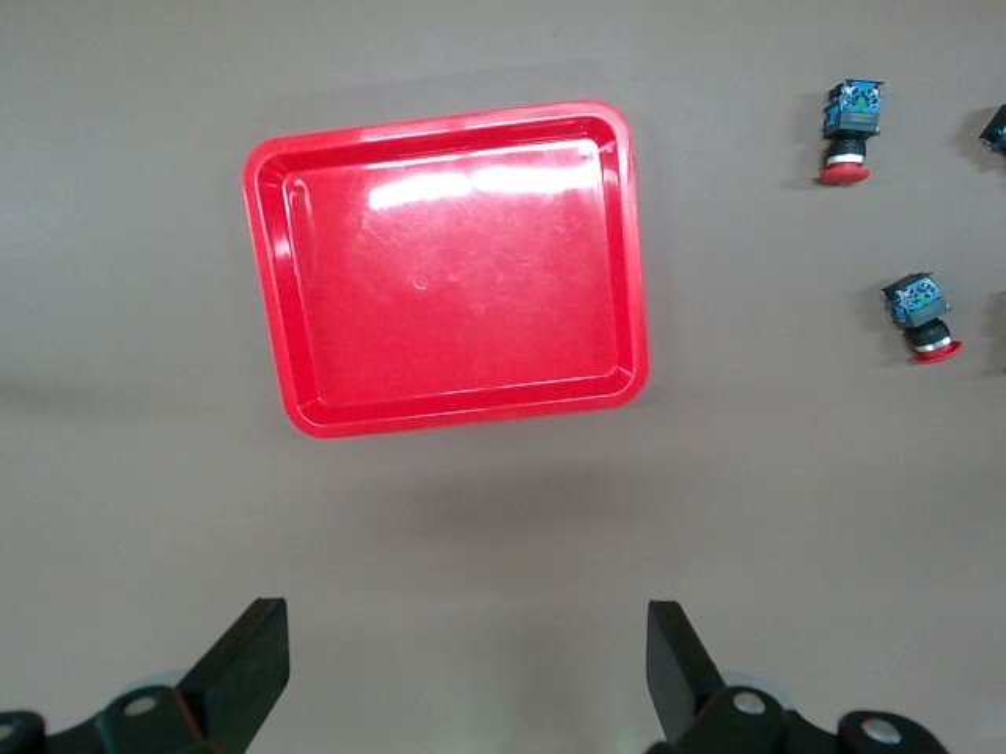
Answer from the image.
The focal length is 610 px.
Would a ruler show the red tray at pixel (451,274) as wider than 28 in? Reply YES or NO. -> NO.
